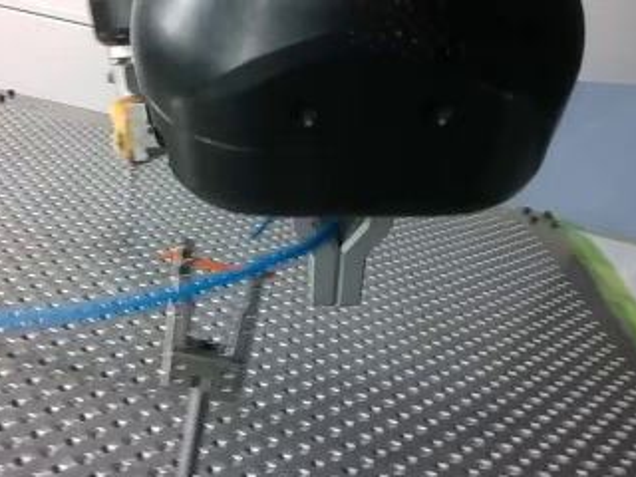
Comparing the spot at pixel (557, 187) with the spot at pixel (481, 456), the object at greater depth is the spot at pixel (557, 187).
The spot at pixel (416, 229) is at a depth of 731 millimetres.
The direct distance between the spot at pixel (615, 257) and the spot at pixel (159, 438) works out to 674 millimetres.
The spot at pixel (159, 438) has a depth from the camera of 352 millimetres.
